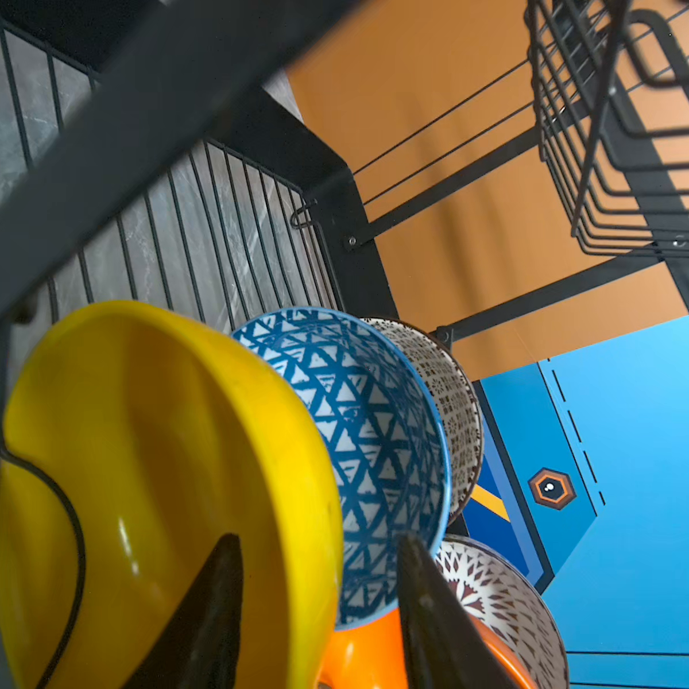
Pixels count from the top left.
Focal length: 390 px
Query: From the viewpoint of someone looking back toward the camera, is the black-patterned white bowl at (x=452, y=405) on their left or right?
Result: Left.
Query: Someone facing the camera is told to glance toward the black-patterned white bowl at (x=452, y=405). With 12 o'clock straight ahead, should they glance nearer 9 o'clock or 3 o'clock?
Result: 9 o'clock.
